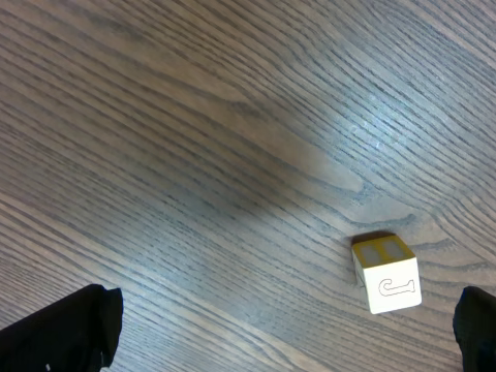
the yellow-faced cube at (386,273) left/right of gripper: right
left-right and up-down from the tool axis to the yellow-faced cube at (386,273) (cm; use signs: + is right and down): 6, 5
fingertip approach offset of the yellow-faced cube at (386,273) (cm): 7
